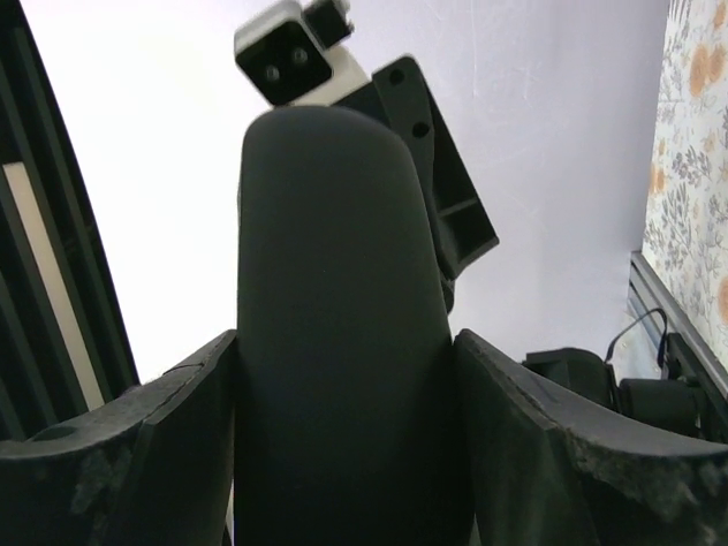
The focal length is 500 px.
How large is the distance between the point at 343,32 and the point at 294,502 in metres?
0.233

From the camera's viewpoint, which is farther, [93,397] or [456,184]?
[93,397]

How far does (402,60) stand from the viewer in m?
0.237

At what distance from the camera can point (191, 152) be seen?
2.618ft

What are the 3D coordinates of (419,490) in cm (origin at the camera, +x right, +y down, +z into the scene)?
(1.2, 4.6, 10.5)

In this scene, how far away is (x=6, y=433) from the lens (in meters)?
1.881

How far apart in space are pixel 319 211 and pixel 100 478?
3.08 inches

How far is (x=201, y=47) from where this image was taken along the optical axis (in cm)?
72.0

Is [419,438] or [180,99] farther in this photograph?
[180,99]

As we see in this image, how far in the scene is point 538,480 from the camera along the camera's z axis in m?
0.081

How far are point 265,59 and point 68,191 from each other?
7.535ft

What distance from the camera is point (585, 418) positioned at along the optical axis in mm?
82

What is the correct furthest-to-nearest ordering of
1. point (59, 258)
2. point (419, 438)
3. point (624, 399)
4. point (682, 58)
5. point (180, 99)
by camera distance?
1. point (59, 258)
2. point (180, 99)
3. point (682, 58)
4. point (624, 399)
5. point (419, 438)

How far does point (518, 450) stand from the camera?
90 millimetres

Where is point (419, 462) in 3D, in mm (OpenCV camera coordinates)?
(12, 41, 107)

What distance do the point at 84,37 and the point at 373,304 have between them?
85.6 cm

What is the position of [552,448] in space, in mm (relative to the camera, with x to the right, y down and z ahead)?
(28, 26, 75)

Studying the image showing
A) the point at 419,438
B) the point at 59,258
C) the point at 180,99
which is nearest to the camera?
the point at 419,438

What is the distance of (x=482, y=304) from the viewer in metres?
0.785

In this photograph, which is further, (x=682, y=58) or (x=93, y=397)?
(x=93, y=397)

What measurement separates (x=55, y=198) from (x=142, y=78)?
174.1 centimetres

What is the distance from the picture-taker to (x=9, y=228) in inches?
74.07

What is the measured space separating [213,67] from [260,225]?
69.5 centimetres
